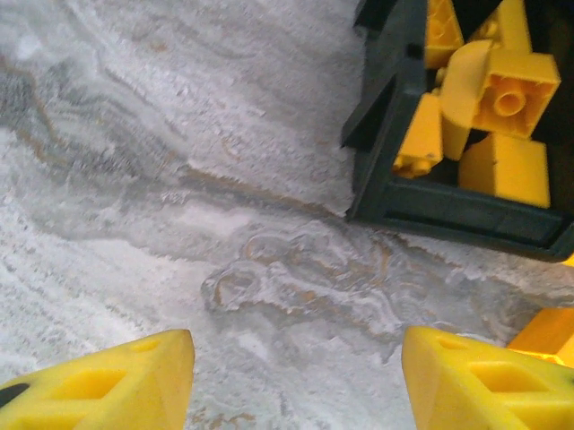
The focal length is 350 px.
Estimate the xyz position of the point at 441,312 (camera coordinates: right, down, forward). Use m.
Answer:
(0.083, 0.054, 0.194)

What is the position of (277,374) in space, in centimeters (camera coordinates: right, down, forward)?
(-0.7, 7.7, 16.8)

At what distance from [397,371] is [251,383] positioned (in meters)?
0.075

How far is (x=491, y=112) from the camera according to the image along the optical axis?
0.192 meters

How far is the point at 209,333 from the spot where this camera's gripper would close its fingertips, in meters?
0.087

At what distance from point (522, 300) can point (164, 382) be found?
0.210m

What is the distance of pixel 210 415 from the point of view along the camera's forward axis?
0.518ft

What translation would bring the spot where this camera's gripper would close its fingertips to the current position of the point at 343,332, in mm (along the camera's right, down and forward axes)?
(26, 25, 87)

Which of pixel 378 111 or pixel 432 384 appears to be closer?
pixel 432 384

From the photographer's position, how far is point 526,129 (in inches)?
7.44

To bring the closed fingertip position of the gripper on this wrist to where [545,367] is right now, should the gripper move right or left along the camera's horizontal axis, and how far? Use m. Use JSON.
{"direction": "right", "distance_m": 0.047}

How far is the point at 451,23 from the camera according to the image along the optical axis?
0.712 ft

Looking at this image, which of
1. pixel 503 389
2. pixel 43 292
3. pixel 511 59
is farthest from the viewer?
pixel 511 59

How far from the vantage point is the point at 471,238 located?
17.4 centimetres

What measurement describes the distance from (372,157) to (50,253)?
15.2 centimetres

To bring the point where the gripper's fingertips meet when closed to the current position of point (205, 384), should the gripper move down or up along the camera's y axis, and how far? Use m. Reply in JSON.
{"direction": "down", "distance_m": 0.043}

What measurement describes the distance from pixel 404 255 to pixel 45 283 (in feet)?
0.590

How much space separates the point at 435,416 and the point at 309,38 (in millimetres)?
217

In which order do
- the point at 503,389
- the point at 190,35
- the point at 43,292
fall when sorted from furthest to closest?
the point at 190,35 > the point at 43,292 > the point at 503,389

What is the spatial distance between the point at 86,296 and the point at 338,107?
6.68 inches

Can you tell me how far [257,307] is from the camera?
0.573 feet

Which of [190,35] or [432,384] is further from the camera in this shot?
[190,35]

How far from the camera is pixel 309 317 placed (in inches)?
7.02

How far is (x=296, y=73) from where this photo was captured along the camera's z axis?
215mm

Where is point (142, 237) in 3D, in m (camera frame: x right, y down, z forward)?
(-0.073, 0.011, 0.172)

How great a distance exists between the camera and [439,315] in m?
0.193

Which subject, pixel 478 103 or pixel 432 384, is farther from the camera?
pixel 478 103
